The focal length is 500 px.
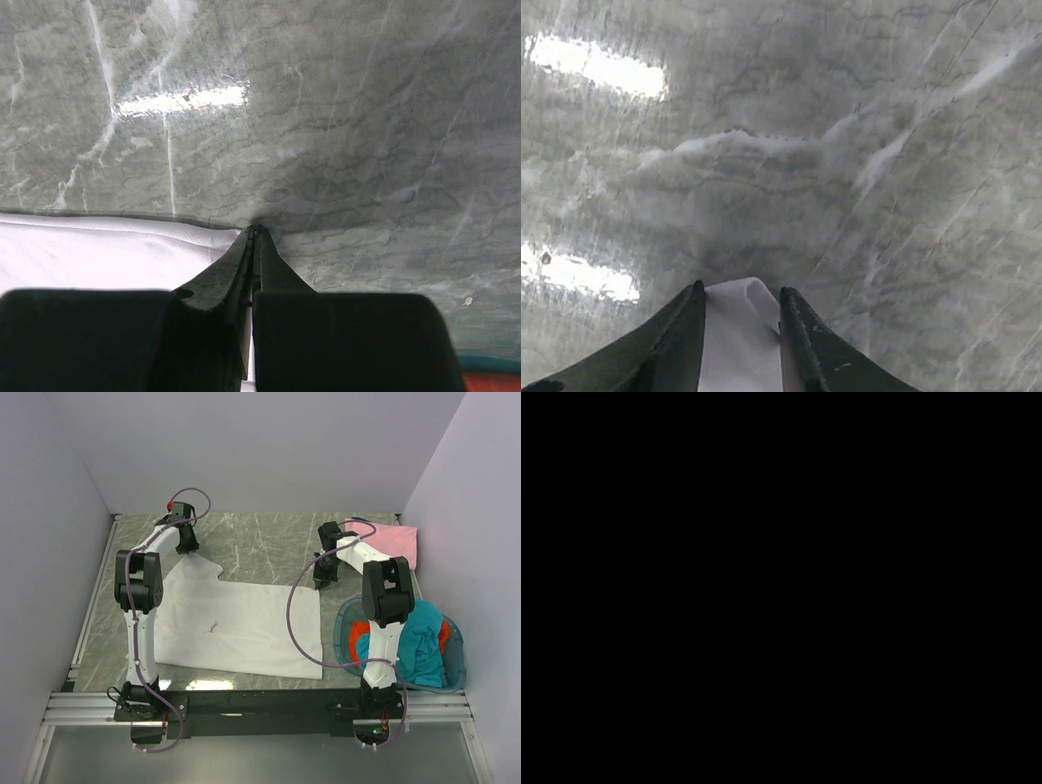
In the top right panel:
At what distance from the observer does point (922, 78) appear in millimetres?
146

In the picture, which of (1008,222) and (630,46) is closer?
(630,46)

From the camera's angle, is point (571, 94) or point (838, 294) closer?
point (571, 94)

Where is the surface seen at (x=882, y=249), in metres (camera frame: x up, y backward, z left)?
(-0.016, -0.155, -0.031)

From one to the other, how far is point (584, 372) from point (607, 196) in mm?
70

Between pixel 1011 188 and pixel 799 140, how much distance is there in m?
0.068

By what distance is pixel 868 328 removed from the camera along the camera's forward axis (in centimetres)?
16.0

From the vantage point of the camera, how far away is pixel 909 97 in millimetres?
146

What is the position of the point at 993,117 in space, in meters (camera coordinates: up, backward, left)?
(0.023, -0.151, -0.062)

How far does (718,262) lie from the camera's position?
14.9 centimetres

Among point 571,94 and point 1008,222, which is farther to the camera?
point 1008,222

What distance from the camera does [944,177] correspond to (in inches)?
6.01

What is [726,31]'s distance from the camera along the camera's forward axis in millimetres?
137

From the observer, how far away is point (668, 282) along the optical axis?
149 millimetres

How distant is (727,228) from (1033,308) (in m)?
0.105

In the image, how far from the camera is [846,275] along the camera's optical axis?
15.5cm

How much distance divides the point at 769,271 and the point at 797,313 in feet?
0.117

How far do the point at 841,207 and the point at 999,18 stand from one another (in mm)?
68

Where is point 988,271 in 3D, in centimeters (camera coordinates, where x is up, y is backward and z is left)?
(-2.4, -16.1, -6.6)

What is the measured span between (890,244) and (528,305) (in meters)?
0.111

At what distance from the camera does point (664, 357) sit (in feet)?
0.290
